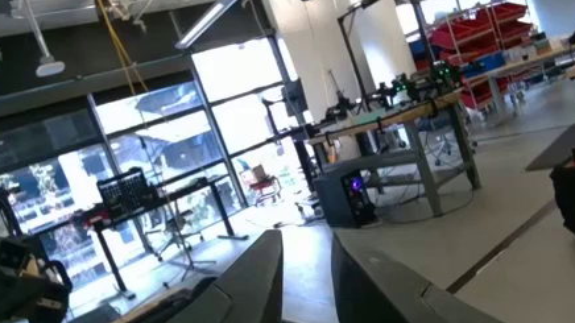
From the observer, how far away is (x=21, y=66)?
15.100 feet

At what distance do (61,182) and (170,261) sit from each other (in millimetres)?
1484

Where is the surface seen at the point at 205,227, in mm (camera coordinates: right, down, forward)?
(-972, 778, 5030)

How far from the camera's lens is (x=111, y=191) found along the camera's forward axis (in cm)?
424.8

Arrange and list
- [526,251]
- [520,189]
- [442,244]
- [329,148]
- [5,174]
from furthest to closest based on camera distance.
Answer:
[5,174]
[329,148]
[520,189]
[442,244]
[526,251]

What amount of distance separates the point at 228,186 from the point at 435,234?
9.874ft

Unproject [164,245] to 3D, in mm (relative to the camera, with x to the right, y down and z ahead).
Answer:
(-1395, 955, 4797)

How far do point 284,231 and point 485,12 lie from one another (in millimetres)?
3110

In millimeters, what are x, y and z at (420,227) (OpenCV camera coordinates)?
(983, 492, 3214)

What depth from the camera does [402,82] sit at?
11.517 feet

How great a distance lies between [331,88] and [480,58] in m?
1.837

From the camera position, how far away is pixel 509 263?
7.438 feet

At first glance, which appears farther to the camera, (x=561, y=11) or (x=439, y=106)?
(x=561, y=11)

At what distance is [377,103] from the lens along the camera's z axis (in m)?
3.946

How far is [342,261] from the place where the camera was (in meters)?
0.098

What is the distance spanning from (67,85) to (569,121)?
213.34 inches

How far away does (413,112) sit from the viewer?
10.654 ft

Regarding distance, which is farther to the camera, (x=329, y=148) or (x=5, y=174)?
(x=5, y=174)

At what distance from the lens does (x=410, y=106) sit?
336.5 centimetres

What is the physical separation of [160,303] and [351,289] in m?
0.810

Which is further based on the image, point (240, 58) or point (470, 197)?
point (240, 58)

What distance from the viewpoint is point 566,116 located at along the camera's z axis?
4863 mm

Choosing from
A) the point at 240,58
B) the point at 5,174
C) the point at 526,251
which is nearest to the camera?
the point at 526,251
